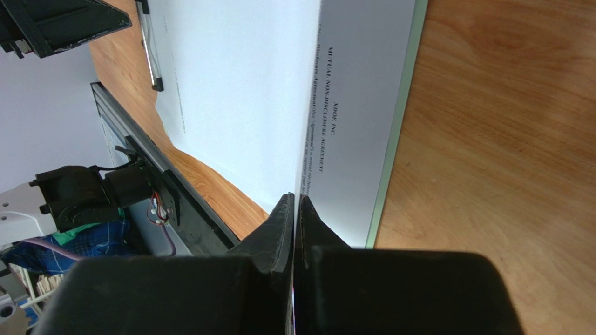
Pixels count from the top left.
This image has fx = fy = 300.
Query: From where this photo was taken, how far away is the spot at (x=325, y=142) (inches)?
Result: Roughly 7.3 in
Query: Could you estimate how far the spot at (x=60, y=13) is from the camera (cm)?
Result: Roughly 25.0 cm
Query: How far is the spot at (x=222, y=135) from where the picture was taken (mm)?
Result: Roughly 287 mm
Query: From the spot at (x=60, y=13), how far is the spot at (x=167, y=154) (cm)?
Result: Roughly 21.2 cm
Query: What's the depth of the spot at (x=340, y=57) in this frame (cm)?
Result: Roughly 15.5 cm
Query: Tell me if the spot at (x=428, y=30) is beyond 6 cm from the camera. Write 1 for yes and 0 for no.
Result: 1
